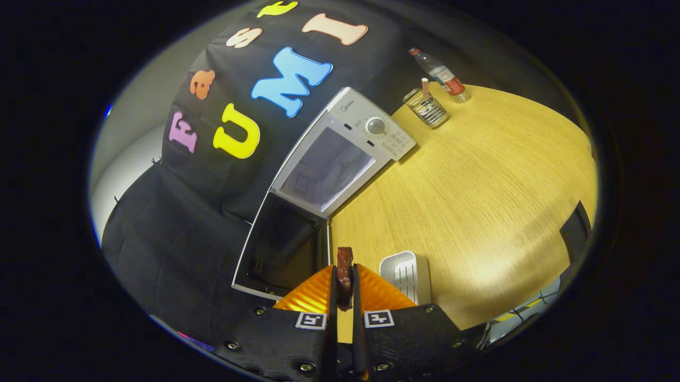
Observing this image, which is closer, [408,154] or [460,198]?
[460,198]

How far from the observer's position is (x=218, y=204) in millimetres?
962

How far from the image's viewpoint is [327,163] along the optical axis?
47.2cm

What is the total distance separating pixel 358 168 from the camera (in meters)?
0.498

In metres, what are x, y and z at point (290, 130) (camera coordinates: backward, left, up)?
(-0.743, 0.258, 0.369)

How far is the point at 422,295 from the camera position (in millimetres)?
181

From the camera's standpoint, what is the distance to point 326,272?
0.121 m

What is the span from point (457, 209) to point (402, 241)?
12.4 centimetres

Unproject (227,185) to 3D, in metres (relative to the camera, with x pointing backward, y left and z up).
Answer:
(-0.925, 0.751, 0.086)

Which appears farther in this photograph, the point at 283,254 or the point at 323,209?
the point at 323,209

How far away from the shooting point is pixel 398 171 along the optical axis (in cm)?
42.3

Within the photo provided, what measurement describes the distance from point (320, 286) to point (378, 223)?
30.5cm

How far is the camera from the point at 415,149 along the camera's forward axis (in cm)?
40.7

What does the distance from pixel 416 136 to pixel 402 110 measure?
0.802 feet

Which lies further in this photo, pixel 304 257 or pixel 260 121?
pixel 260 121

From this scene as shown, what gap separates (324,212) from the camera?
1.907 ft

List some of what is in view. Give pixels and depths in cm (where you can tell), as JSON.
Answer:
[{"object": "plastic water bottle", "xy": [438, 71]}, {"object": "white microwave", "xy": [367, 125], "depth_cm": 35.0}, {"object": "glass cup", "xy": [425, 105]}, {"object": "wooden table", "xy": [478, 191], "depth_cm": 21.7}, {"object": "white ribbed tray", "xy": [406, 270], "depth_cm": 24.7}]

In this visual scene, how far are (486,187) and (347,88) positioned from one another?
336mm
